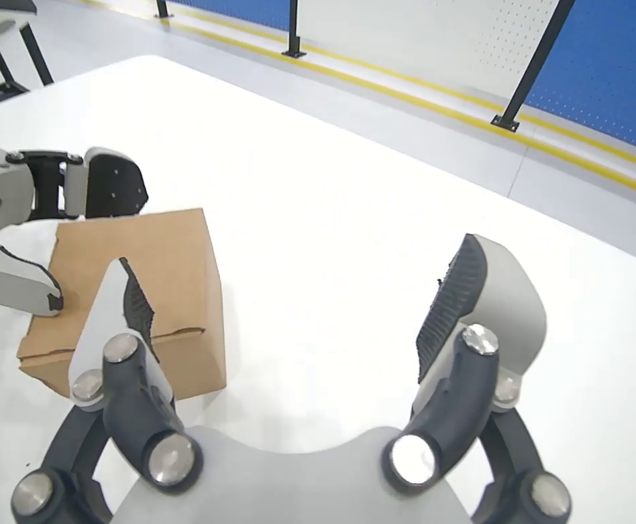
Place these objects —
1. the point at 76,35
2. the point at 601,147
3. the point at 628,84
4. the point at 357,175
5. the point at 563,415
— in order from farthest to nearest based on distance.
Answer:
the point at 76,35, the point at 601,147, the point at 628,84, the point at 357,175, the point at 563,415

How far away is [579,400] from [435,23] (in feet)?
6.394

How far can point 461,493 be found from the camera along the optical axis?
0.196m

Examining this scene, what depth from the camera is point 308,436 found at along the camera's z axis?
208mm

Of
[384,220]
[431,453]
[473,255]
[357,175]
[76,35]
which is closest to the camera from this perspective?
[431,453]

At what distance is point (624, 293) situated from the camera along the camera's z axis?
29.6 cm

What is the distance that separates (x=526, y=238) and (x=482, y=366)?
305 millimetres

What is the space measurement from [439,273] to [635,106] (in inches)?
75.19

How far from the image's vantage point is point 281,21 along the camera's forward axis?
1972 mm

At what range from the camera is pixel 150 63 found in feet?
1.635

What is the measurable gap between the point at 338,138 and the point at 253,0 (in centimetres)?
227.8

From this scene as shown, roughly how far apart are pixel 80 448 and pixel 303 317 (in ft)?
0.609

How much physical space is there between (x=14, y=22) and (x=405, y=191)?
1.096 ft

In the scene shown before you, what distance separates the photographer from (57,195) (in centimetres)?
20.6

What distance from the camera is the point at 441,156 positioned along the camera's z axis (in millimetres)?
1503

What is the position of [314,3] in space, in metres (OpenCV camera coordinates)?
(-0.024, -1.544, 1.787)

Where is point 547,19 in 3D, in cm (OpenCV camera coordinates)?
(105.2, -109.1, 133.9)

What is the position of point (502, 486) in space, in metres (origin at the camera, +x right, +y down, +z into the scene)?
(0.041, 0.050, 0.076)

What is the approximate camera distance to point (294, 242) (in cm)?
29.8

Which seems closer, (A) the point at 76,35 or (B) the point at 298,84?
(B) the point at 298,84

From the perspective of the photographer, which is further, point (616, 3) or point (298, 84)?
point (298, 84)

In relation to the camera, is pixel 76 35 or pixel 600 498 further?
pixel 76 35

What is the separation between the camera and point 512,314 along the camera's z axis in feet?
0.273
